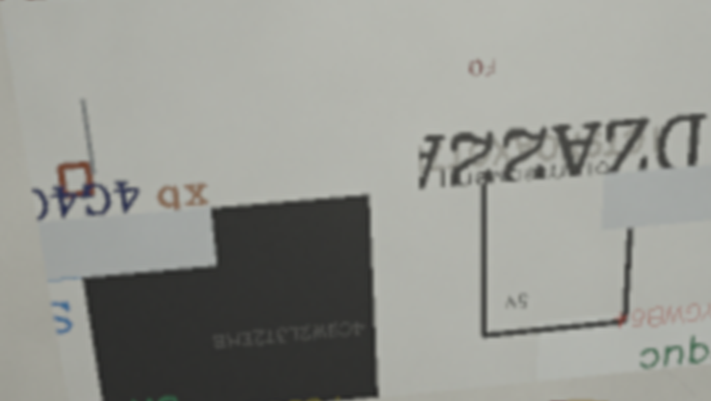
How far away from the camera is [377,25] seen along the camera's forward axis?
0.185 meters

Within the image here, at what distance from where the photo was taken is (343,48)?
186 millimetres

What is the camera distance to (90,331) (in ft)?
0.660

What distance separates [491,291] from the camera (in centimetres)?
21.0

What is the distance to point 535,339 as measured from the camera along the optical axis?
0.707 ft

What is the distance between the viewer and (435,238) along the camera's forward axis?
203mm

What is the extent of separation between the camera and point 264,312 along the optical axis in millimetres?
205

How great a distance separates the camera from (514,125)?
196 millimetres
